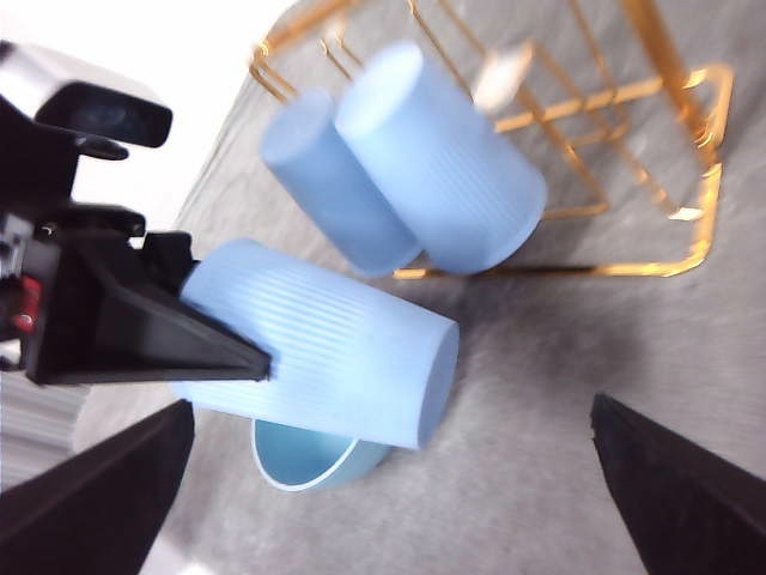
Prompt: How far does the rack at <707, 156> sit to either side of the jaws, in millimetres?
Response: right 163 millimetres

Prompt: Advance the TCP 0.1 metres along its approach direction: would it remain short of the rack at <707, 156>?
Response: yes

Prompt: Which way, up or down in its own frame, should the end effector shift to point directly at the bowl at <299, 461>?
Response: down

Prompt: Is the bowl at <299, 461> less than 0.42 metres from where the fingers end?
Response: yes

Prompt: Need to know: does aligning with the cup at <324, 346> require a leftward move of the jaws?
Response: yes

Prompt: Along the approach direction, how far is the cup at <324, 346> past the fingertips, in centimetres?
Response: 7.1 centimetres

